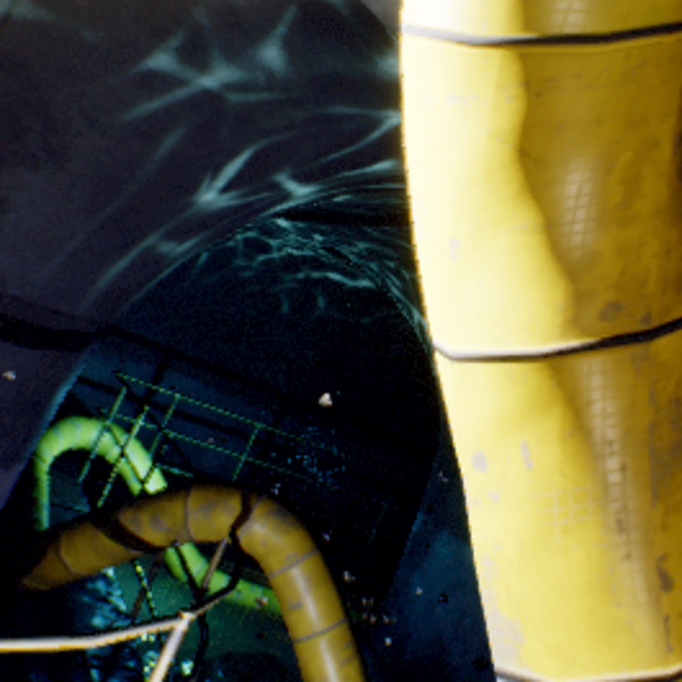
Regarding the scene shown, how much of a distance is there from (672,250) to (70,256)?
143 inches

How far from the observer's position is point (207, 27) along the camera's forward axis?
3.26m

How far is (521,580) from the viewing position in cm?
115

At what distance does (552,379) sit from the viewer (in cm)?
106

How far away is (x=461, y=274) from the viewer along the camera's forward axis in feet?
3.64

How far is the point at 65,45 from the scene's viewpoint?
338 cm

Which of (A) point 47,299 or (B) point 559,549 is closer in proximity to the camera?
(B) point 559,549

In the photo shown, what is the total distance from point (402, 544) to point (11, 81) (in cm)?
1242

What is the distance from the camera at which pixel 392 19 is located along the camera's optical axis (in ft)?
9.27

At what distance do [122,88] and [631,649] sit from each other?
3163 mm

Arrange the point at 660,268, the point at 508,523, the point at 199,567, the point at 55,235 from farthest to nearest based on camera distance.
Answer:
1. the point at 199,567
2. the point at 55,235
3. the point at 508,523
4. the point at 660,268

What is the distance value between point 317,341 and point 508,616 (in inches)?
493

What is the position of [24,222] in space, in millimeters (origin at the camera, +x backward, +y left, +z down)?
(-3967, 1408, -560)

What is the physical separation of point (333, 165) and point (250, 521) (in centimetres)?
265

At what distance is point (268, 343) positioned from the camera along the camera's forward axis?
13.5 m

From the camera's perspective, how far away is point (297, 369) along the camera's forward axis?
13.8 meters

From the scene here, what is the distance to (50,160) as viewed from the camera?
12.4ft

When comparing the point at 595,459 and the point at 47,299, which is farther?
the point at 47,299

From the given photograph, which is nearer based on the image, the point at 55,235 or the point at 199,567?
the point at 55,235

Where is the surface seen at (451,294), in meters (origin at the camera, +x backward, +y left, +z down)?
(-1.13, -0.16, -0.07)

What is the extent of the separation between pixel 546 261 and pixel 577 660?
0.53 m

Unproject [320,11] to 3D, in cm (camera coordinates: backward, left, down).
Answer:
(-311, 7, -127)

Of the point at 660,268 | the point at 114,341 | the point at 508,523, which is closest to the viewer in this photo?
the point at 660,268
